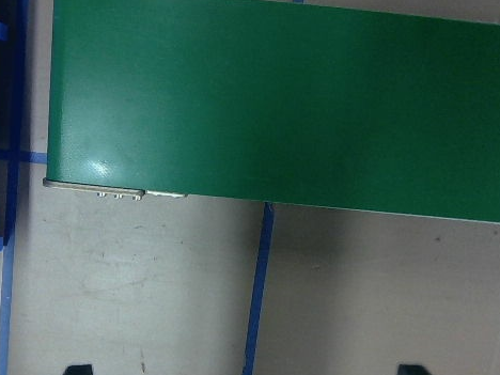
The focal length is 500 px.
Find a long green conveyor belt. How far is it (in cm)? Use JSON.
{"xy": [185, 93], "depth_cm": 38.0}
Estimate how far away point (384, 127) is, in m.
0.382
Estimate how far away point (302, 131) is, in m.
0.383
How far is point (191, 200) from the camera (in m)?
0.460
